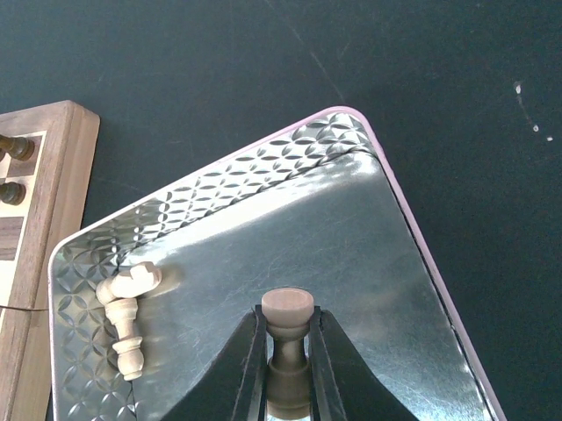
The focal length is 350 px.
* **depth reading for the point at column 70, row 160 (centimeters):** 23.1
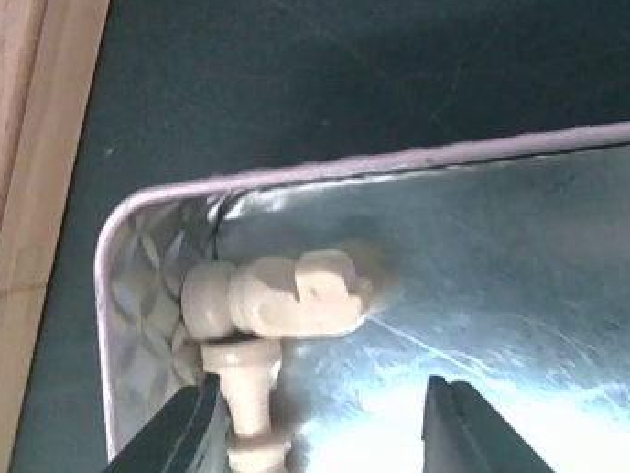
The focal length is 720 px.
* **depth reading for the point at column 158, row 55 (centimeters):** 17.2
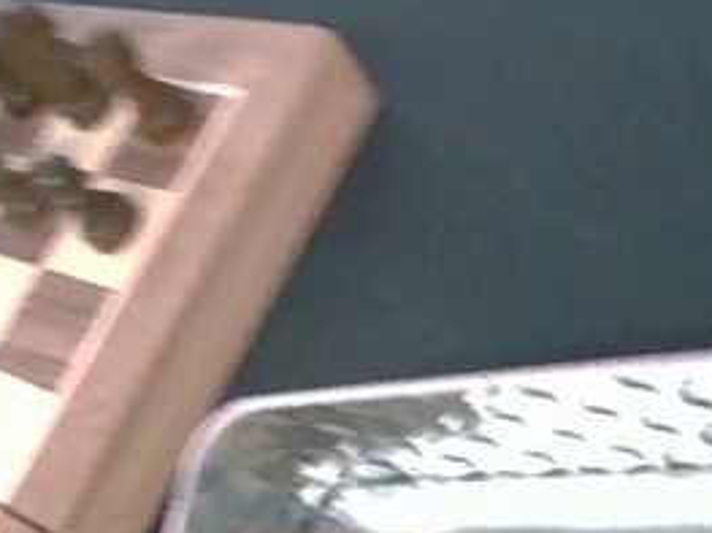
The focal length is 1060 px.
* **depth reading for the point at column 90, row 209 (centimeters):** 26.6
